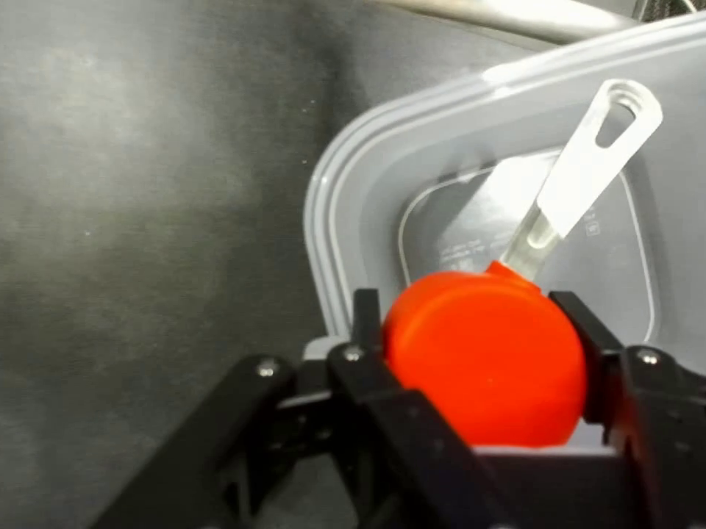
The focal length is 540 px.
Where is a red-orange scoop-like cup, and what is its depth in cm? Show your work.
Position in the image: (481, 336)
Opposite edges: (412, 283), (573, 429)
Apparent size = √((573 - 412)² + (429 - 283)²) = 217 px
Physical size ≈ 5.3 cm
Depth = focal length × physical size / apparent size = 540 × 5.3 / 217 = 13.2 cm
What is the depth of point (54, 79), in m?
0.234
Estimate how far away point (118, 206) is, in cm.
24.4
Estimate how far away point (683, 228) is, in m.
0.253
